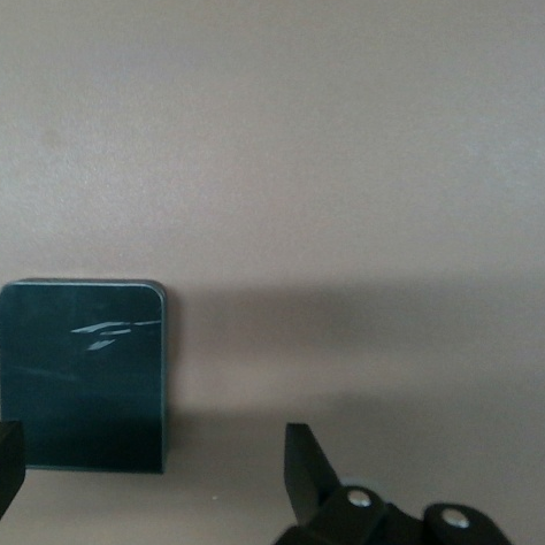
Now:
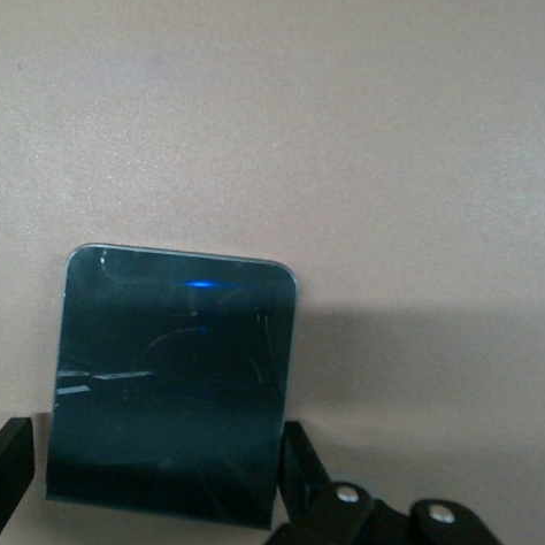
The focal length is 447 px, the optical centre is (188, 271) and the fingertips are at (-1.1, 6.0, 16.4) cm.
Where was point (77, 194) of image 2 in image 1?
[1, 239]
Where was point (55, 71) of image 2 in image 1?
out of view
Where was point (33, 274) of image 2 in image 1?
out of view
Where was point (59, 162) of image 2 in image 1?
out of view
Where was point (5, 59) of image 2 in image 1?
out of view
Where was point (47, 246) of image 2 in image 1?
out of view
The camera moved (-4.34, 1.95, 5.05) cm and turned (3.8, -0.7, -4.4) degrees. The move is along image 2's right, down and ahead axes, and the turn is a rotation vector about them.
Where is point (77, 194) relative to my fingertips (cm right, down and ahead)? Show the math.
Same point in image 1: (1, 239)
Lens distortion: small
Corrected for the turn = (1, 239) rotated by (-3.8, 0.7, 4.4) degrees = (10, 255)
Disparity in x = 10 - 77 = -67 px
Pixels from centre = 10 - 188 = -178 px
Depth = (focal length * move right - pixels from centre * move ahead) / disparity = (447 * (-4.34) - (-178) * 5.05) / (-67) = (-1939.98 - (-898.9)) / (-67) = -1041.08 / (-67) = 15.5 cm
Right of the camera = (x - centre x) * depth / focal length = (77 - 188) * 15.5 / 447 = -3.8 cm
Down from the camera = (y - centre y) * depth / focal length = (194 - 271) * 15.5 / 447 = -2.7 cm
From the fingertips = (right, down, depth) - fingertips = (-3.8, -2.7, 15.5) - (-1.1, 6.0, 16.4) = (-2.7, -8.7, -0.9) cm
Would closing now pinch that exact spot? no
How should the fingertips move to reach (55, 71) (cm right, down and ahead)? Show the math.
Same point in image 1: out of view, so can't triangulate
Depth ~ 15.4 cm
Right of the camera = (x - centre x) * depth / focal length = (55 - 188) * 15.4 / 447 = -4.6 cm
Down from the camera = (y - centre y) * depth / focal length = (71 - 271) * 15.4 / 447 = -6.9 cm
From the fingertips = (right, down, depth) - fingertips = (-4.6, -6.9, 15.4) - (-1.1, 6.0, 16.4) = (-3.5, -12.9, -1.0) cm
Would closing now pinch that exact spot? no
